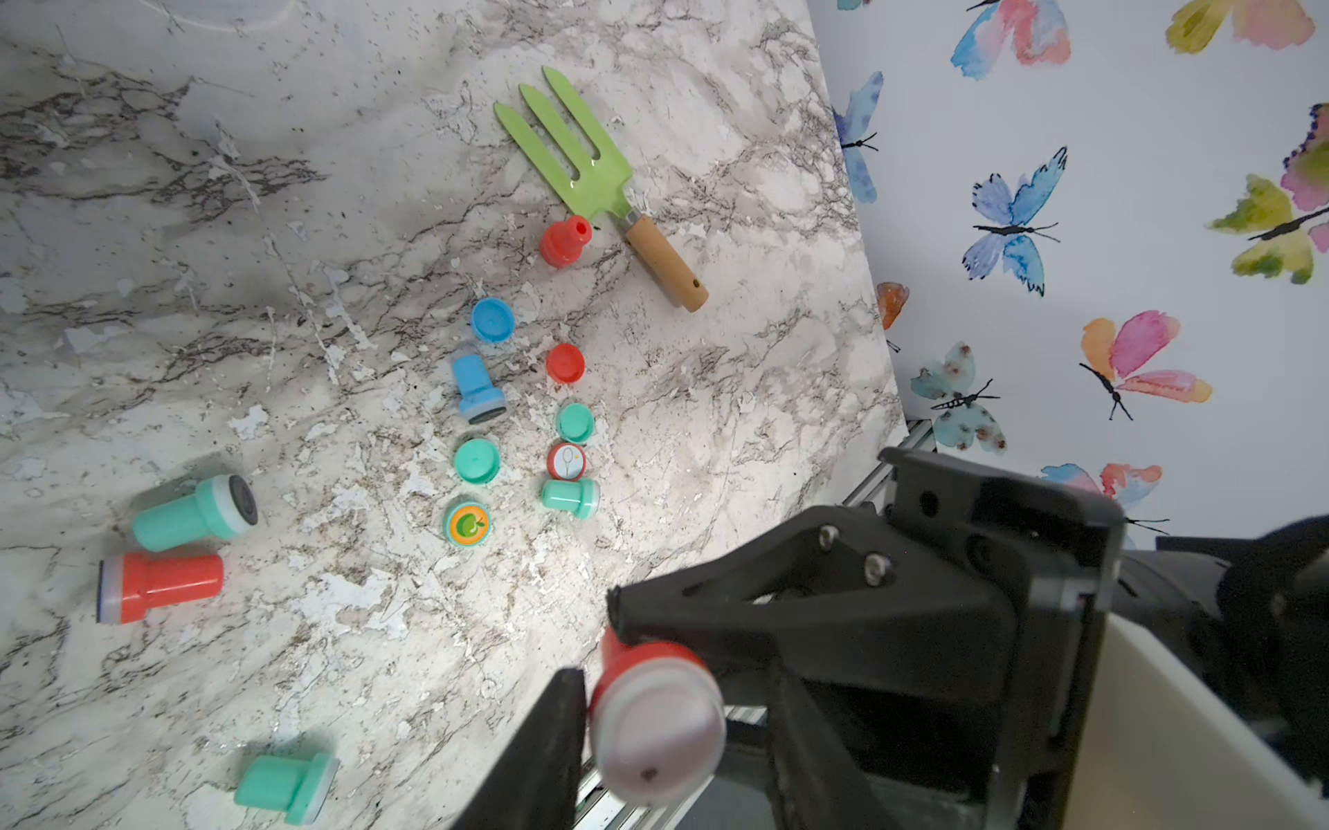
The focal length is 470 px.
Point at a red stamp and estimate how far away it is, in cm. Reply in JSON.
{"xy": [651, 708], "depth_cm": 8.3}
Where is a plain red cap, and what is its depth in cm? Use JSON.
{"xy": [565, 364], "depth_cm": 32.8}
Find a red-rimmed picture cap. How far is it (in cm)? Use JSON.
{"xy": [565, 460], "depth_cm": 32.2}
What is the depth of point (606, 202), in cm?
35.5
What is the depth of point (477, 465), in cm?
29.0
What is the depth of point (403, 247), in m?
0.273
